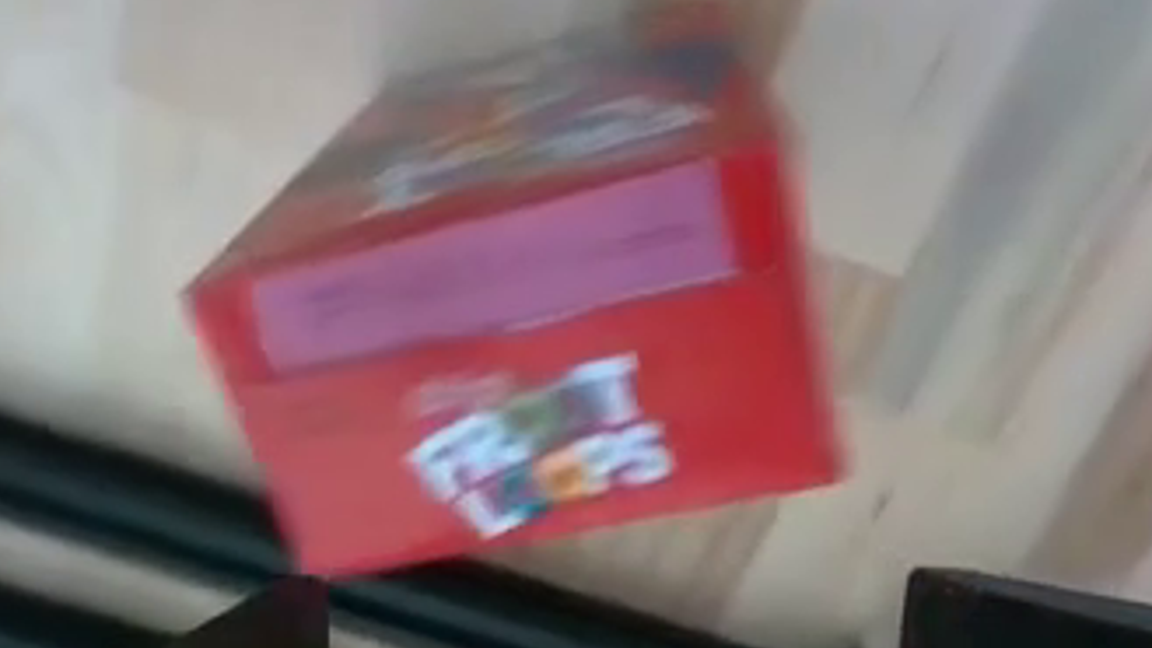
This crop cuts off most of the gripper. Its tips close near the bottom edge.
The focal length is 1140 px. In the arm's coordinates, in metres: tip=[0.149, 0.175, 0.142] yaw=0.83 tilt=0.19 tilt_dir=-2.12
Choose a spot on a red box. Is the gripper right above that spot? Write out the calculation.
Red box: pixel (502, 309)
Going straight down, the gripper lands at: (637, 505)
Gap right in the image ~ -0.015 m
Gap up in the image ~ 0.024 m
Image right, in the arm's axes = (cos(yaw), sin(yaw)) = (cos(0.83), sin(0.83)) = (0.675, 0.738)
Image up, in the arm's axes = (-sin(yaw), cos(yaw)) = (-0.738, 0.675)
Move = gap right * image right + gap up * image up = -0.015 * (0.675, 0.738) + 0.024 * (-0.738, 0.675) = (-0.028, 0.005) m
New position = tip + move = (0.149, 0.175) + (-0.028, 0.005) = (0.121, 0.180) m
Length of the move = sqrt((-0.028)**2 + 0.005**2) = 0.028 m
Lined up (within 0.02 m)? 0.028 >= 0.02, so no
